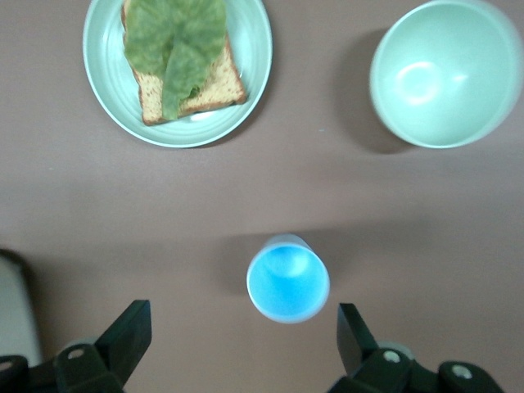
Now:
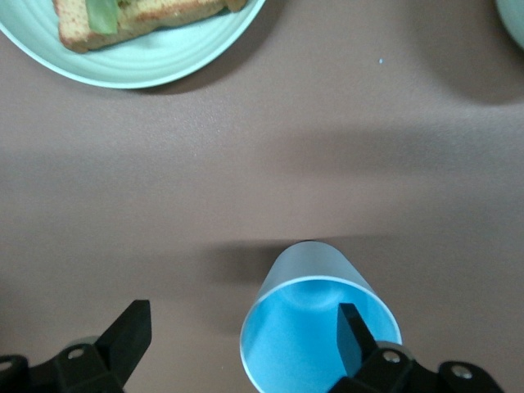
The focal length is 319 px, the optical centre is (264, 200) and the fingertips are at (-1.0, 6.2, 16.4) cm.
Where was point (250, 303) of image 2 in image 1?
[248, 272]
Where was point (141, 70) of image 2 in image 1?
[185, 136]
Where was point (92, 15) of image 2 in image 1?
[164, 111]
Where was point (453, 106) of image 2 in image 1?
[361, 154]
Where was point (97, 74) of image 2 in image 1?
[160, 138]
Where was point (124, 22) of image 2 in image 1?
[179, 112]
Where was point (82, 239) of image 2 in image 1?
[141, 235]
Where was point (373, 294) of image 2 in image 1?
[319, 260]
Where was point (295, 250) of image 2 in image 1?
[274, 237]
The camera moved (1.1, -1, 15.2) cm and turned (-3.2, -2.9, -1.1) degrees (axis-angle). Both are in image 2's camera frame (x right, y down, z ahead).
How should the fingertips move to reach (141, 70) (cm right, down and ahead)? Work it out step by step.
Same point in image 1: (185, 136)
Lens distortion: small
Corrected for the turn = (185, 136) rotated by (3.2, 2.9, 1.1) degrees = (202, 117)
Shift in x = 202 − 141 = 61 px
Pixels from centre = 202 − 264 = -62 px
Depth = (focal length × move right − pixels from centre × move ahead) / shift = (319 × 1.1 − (-62) × 15.2) / 61 = (350.9 − (-942.4)) / 61 = 1293.3 / 61 = 21.2 cm
Right of the camera ≈ -8.3 cm
Down from the camera ≈ -8.7 cm
Offset = (right, down, depth) − fingertips = (-8.3, -8.7, 21.2) − (-1.0, 6.2, 16.4) = (-7.3, -14.9, 4.8) cm
Would closing now pinch that exact spot? no
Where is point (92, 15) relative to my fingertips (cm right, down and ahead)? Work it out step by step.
Same point in image 1: (164, 111)
Lens distortion: small
Corrected for the turn = (164, 111) rotated by (3.2, 2.9, 1.1) degrees = (182, 91)
Shift in x = 182 − 92 = 90 px
Pixels from centre = 182 − 264 = -82 px
Depth = (focal length × move right − pixels from centre × move ahead) / shift = (319 × 1.1 − (-82) × 15.2) / 90 = (350.9 − (-1246.4)) / 90 = 1597.3 / 90 = 17.7 cm
Right of the camera ≈ -9.7 cm
Down from the camera ≈ -10.3 cm
Offset = (right, down, depth) − fingertips = (-9.7, -10.3, 17.7) − (-1.0, 6.2, 16.4) = (-8.7, -16.5, 1.3) cm
Would closing now pinch that exact spot? no
